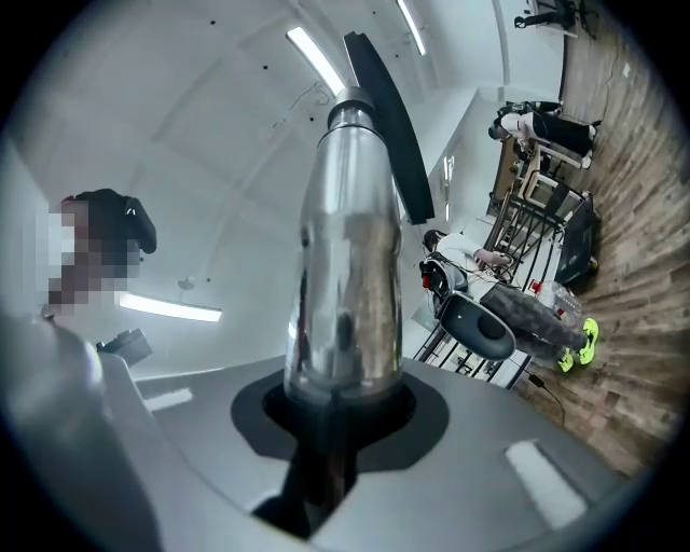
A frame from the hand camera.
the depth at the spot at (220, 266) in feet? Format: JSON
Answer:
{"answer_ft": 6.8}
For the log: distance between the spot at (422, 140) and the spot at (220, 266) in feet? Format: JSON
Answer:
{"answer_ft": 13.4}
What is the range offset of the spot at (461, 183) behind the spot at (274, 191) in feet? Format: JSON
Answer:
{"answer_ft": 7.6}
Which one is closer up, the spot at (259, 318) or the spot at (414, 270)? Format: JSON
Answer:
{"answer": "spot at (259, 318)"}
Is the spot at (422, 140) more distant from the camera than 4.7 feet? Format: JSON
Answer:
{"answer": true}
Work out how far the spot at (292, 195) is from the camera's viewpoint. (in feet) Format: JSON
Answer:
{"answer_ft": 8.1}
